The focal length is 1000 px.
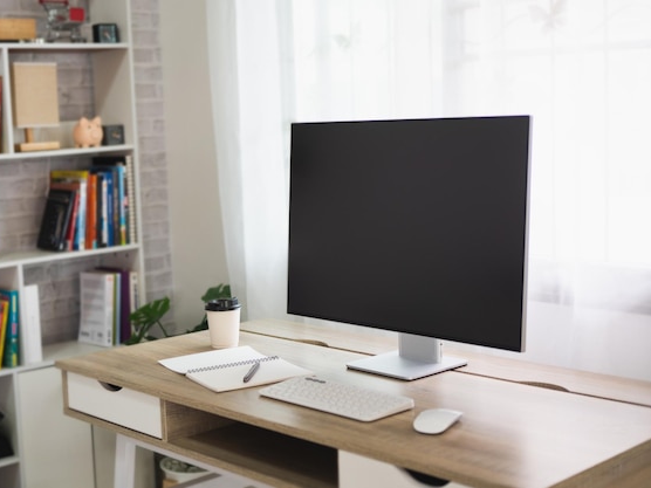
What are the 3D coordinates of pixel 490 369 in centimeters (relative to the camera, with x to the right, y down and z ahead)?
(36, 27, 218)

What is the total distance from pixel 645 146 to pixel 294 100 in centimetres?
120

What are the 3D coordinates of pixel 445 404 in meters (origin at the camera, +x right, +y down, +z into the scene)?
(0.23, 0.30, 1.90)

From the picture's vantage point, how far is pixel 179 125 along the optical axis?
3.61 meters

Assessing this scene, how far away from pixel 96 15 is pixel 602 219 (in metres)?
2.04

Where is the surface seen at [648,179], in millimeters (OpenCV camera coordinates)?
(715, -143, 2222)

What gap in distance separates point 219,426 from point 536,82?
111 cm

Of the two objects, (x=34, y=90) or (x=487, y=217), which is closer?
(x=487, y=217)

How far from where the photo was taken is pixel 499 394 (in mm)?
1962

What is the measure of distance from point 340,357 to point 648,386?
688 mm

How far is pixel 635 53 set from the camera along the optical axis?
2.22 meters

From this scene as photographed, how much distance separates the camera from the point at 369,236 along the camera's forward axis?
2.18 metres

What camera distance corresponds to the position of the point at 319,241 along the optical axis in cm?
229

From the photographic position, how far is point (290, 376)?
214 centimetres

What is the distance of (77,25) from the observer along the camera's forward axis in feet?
11.0

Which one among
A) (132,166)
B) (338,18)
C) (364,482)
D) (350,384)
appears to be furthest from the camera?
(132,166)

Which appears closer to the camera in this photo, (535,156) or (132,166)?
(535,156)

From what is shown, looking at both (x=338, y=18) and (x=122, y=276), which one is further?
(x=122, y=276)

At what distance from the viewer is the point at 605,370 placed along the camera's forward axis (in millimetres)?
2343

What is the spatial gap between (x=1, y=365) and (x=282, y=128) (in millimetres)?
1175

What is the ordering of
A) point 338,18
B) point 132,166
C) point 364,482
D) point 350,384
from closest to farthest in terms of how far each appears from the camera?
point 364,482 → point 350,384 → point 338,18 → point 132,166

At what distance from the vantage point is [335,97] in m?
2.93

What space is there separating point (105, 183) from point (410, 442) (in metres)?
2.01
